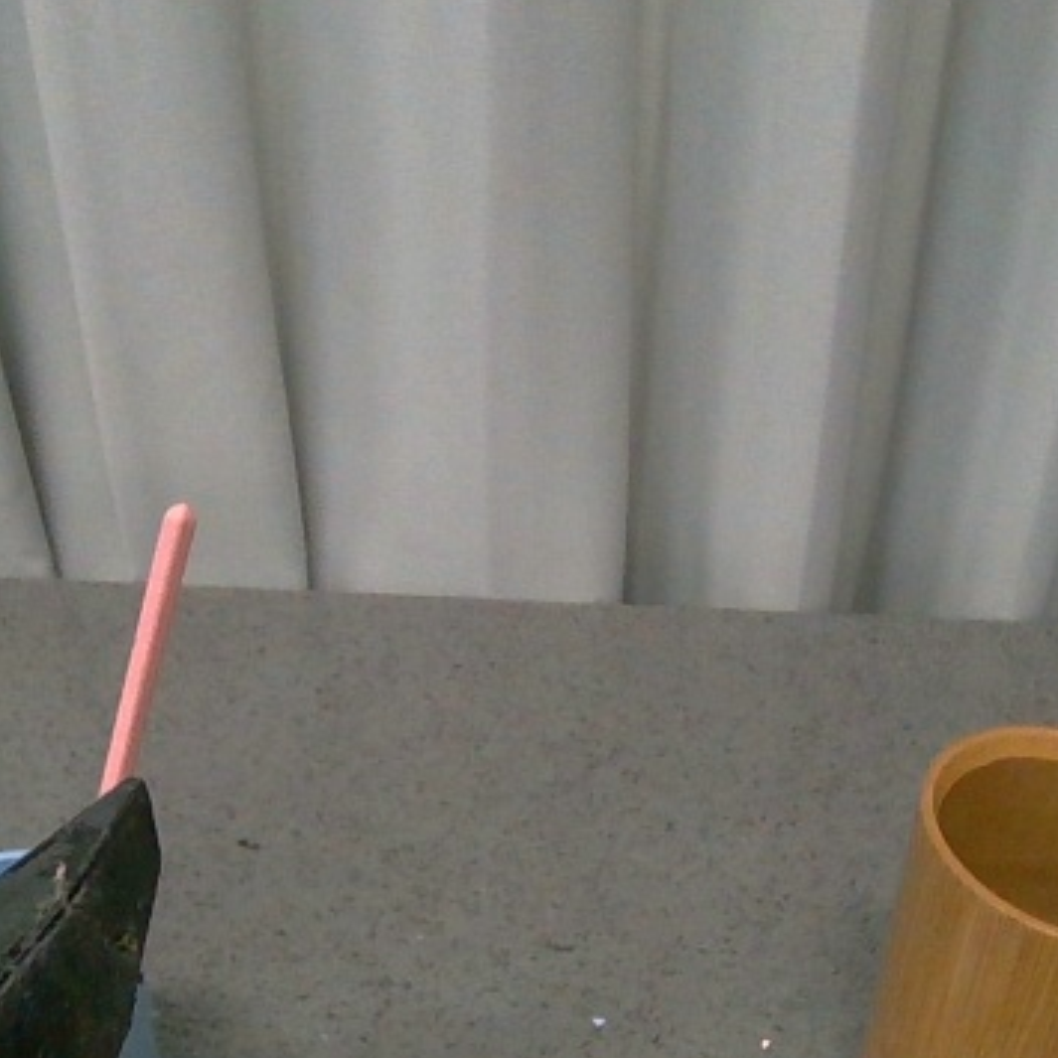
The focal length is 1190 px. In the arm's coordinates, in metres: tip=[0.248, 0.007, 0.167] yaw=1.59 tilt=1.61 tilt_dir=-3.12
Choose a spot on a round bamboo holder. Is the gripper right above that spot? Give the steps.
Round bamboo holder: at (1020, 1044)
Going straight down, the gripper lands: below the picture
Gap right in the picture ≈ 0.117 m
Gap up in the picture ≈ 0.136 m
Picture right, in the arm's axes = (cos(yaw), sin(yaw)) = (cos(1.59), sin(1.59)) = (-0.019, 1.000)
Picture up, in the arm's axes = (-sin(yaw), cos(yaw)) = (-1.000, -0.019)
Move = gap right * picture right + gap up * picture up = 0.117 * (-0.019, 1.000) + 0.136 * (-1.000, -0.019) = (-0.138, 0.114) m
Goal = tip + move = (0.248, 0.007) + (-0.138, 0.114) = (0.110, 0.121) m
Distance to move = sqrt((-0.138)^2 + 0.114^2) = 0.179 m
Lined up (within 0.02 m)? 0.179 >= 0.02, so no
